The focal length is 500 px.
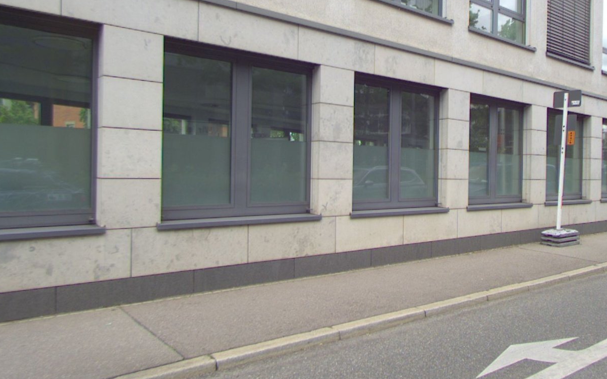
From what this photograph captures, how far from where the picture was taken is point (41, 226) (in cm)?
512

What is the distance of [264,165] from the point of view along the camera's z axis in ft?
21.6

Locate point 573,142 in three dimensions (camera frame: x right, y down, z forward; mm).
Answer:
(5429, -910, 9520)

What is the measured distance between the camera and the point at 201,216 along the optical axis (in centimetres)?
612

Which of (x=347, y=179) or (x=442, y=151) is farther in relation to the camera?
(x=442, y=151)

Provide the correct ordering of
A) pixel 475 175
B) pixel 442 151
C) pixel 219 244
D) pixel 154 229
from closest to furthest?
pixel 154 229 < pixel 219 244 < pixel 442 151 < pixel 475 175

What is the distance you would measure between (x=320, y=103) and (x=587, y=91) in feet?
25.5

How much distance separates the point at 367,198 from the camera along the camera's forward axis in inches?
295

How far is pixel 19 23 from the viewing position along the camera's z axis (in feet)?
16.4

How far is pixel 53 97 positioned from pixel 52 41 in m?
1.86

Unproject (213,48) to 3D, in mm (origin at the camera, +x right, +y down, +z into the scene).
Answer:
(-1063, -1618, 6065)

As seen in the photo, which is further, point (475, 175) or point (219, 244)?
point (475, 175)

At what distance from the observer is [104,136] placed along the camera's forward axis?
531 cm

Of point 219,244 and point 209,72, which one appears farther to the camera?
point 209,72

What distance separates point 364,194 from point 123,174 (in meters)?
3.49

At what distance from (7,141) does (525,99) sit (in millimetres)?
8631

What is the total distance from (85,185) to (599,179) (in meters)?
11.2

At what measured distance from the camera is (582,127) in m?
11.6

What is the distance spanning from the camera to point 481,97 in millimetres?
9073

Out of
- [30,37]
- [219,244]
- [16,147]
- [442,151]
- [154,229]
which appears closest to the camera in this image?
[16,147]

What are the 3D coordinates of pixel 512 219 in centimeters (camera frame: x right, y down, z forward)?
(409, 58, 942)

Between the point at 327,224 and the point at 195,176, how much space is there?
6.26ft

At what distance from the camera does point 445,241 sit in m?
8.29
